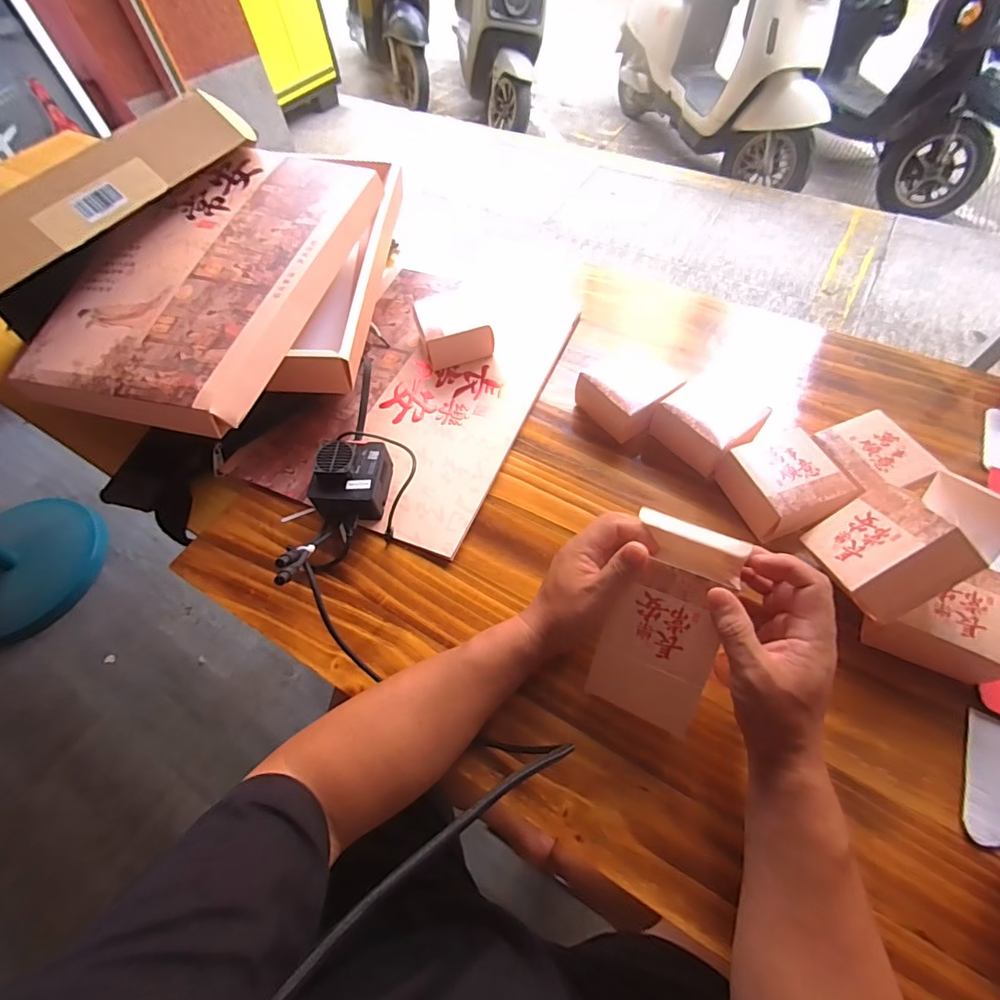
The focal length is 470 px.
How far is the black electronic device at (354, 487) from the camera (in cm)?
50.6
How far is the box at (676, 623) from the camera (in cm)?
36.9
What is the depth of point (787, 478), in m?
0.45
